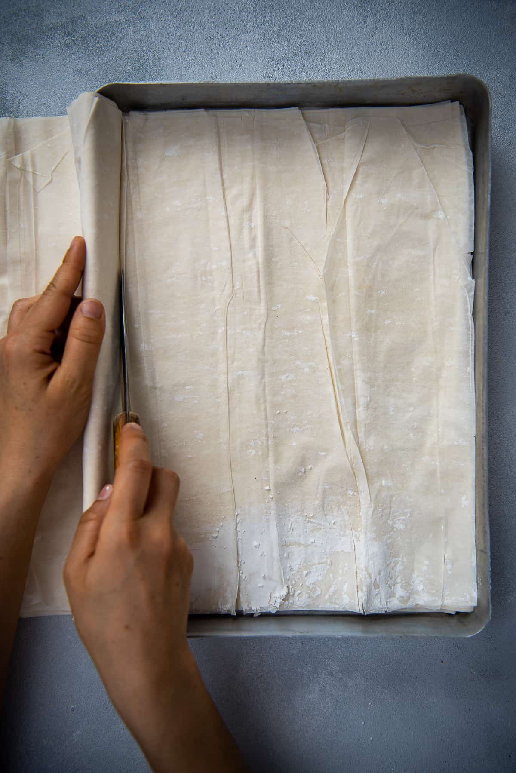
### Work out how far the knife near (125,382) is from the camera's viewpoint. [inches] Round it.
Its depth is about 13 in.

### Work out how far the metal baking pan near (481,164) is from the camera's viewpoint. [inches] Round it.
Its depth is about 13 in.

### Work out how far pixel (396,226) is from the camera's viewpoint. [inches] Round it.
Its depth is about 13 in.

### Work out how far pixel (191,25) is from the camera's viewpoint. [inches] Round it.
Its depth is about 15 in.

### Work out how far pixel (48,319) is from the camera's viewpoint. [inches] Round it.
Its depth is about 12 in.

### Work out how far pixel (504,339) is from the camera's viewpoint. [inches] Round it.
Its depth is about 15 in.

